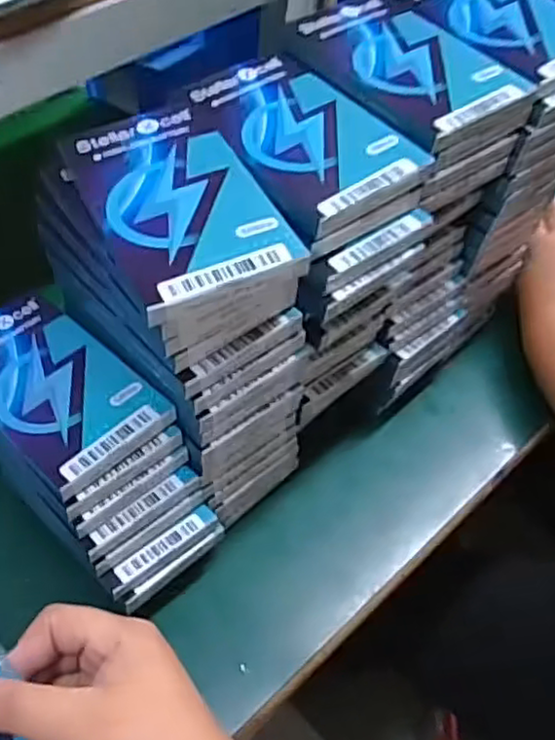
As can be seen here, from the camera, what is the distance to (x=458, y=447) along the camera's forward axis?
0.515 m

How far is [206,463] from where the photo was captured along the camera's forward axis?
0.377 meters

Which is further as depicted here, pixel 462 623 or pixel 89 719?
pixel 462 623

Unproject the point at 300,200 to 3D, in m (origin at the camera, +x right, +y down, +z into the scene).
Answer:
(0.009, -0.083, 0.368)

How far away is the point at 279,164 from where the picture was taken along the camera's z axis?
376 mm

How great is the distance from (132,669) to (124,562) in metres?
0.106

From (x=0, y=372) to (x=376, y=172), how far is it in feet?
0.742

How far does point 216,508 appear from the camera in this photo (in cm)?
41.3

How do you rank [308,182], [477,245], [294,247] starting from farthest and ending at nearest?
[477,245]
[308,182]
[294,247]

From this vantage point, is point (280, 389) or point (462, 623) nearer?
point (280, 389)

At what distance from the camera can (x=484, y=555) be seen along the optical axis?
69.9 centimetres

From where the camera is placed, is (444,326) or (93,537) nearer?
(93,537)

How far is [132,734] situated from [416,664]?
0.542 m

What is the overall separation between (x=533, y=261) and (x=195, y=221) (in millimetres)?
335

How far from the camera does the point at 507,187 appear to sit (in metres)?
0.466

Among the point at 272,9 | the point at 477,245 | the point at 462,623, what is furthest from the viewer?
the point at 462,623

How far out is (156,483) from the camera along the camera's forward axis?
0.363 meters

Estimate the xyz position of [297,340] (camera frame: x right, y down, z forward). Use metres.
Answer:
(0.009, -0.014, 0.375)

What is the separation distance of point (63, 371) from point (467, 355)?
0.349 meters

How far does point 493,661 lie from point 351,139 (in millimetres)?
533

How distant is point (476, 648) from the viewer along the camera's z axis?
0.687 m

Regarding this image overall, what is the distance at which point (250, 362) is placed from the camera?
357 millimetres

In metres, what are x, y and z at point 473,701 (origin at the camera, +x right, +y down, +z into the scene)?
(0.200, 0.341, 0.678)
